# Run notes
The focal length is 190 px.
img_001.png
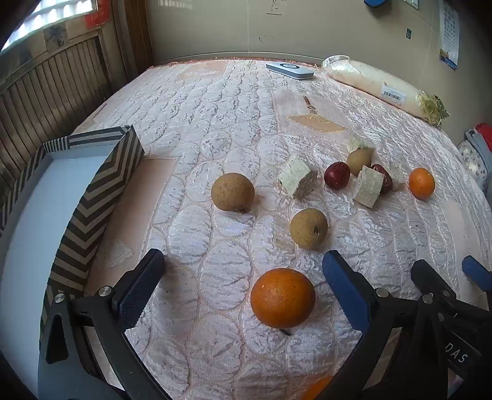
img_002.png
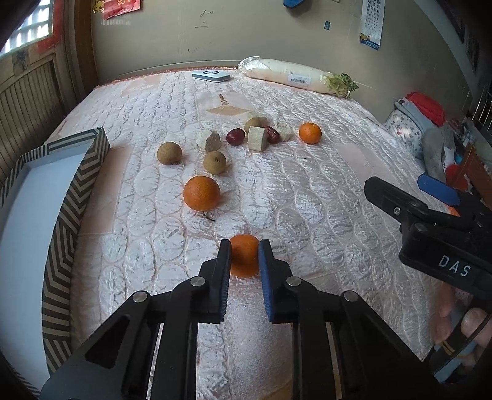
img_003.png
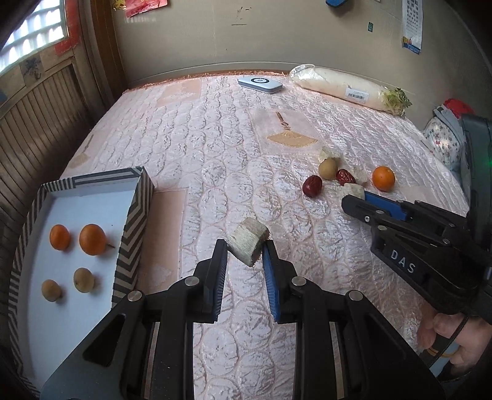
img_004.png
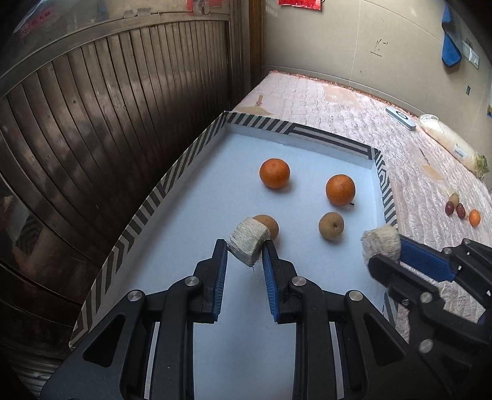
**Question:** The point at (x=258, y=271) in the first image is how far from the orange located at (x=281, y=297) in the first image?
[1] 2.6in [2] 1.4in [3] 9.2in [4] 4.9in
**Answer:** 2

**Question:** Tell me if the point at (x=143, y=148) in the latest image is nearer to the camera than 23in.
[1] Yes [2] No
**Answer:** 1

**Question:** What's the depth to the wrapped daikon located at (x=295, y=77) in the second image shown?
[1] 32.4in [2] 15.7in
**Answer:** 2

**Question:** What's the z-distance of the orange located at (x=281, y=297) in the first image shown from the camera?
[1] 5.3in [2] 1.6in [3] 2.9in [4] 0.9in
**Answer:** 3

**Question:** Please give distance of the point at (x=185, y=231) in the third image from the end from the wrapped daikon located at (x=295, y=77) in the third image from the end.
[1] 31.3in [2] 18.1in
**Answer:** 2

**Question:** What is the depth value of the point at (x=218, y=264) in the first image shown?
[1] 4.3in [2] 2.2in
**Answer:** 1

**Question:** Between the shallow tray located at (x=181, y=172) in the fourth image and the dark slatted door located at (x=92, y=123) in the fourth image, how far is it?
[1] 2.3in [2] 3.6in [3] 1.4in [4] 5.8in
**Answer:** 4

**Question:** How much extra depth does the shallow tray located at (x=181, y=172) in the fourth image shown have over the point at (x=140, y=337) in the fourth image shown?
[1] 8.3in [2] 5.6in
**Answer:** 2

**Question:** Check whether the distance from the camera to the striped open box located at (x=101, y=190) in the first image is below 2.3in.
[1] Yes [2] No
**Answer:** 2

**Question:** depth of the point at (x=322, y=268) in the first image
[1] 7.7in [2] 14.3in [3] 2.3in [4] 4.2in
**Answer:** 4

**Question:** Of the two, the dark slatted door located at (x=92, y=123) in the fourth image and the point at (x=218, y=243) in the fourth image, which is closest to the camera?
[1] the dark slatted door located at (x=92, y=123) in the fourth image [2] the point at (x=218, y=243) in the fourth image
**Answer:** 2

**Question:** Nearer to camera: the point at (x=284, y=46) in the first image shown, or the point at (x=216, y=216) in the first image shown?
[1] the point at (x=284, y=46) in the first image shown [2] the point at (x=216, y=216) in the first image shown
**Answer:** 2

